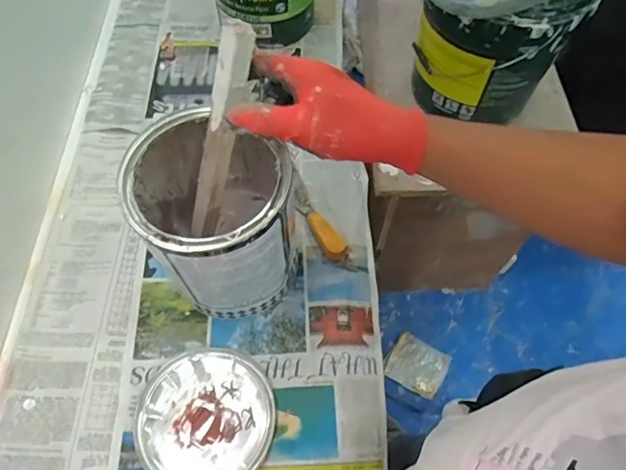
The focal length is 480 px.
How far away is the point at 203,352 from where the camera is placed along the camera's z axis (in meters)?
0.568

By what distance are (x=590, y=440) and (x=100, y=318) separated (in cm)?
53.4

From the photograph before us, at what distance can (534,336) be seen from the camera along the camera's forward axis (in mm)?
1489

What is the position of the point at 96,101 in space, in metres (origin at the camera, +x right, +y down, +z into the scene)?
(-0.340, -0.211, 0.750)

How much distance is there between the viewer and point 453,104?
3.230 ft

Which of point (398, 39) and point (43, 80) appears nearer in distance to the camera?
point (43, 80)

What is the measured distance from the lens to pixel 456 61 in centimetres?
88.9

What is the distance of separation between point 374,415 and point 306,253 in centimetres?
21.8

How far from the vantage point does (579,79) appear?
143.3 cm

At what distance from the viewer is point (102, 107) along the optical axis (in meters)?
0.745

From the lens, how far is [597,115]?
151.6 cm

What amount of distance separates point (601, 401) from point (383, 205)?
2.632 ft

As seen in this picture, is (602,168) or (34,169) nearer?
(602,168)

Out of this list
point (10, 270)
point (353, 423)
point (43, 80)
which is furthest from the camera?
point (43, 80)

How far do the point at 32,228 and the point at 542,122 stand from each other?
1109mm

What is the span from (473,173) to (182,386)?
0.399 m

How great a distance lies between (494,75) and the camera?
2.915ft

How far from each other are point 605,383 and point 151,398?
451 mm

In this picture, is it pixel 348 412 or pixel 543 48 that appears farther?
pixel 543 48

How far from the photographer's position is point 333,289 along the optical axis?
60.8 centimetres

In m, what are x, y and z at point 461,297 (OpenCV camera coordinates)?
(0.475, 0.199, 1.519)

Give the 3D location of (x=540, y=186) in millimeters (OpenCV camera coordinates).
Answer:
(183, -39, 383)

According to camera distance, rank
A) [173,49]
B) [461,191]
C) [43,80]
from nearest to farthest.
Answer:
[461,191]
[173,49]
[43,80]
